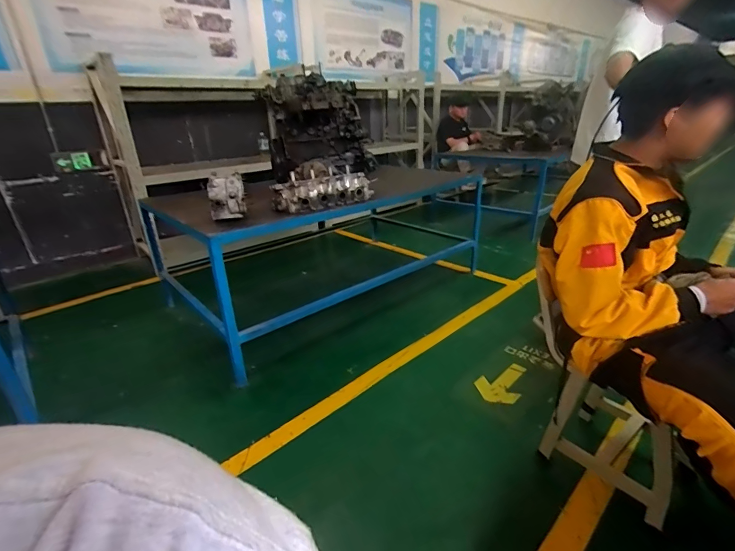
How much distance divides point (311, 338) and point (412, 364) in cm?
70.9

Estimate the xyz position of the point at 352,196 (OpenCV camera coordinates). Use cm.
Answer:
(-7.6, -40.3, 193.2)

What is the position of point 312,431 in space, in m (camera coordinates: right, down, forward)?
(-0.214, 0.612, 1.479)

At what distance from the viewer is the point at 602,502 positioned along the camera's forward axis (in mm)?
1153

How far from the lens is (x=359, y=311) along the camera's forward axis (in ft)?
7.68

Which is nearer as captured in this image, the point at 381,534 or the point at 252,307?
the point at 381,534

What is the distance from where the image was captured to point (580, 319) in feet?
2.89

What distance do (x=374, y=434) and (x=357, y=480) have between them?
0.624ft

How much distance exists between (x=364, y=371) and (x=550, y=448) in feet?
2.90

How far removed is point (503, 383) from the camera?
1.70 m

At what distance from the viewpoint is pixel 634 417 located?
1296mm

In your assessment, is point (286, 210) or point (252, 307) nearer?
point (286, 210)

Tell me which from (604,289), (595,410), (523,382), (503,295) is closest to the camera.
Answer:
(604,289)

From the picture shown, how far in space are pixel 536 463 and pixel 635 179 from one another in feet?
3.30

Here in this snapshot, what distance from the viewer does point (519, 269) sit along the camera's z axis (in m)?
2.77

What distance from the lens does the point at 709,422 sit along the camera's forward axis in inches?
22.83

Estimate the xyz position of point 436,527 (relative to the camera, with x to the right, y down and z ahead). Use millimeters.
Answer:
(206, 757, 1133)

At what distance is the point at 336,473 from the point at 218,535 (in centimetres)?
133.6

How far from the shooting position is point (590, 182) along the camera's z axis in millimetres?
877

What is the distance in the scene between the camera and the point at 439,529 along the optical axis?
1126 millimetres

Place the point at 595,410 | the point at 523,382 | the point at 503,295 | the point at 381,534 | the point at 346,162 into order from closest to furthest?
the point at 381,534, the point at 595,410, the point at 523,382, the point at 346,162, the point at 503,295

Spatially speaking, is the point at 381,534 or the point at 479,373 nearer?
the point at 381,534

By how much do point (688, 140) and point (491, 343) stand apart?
1296mm
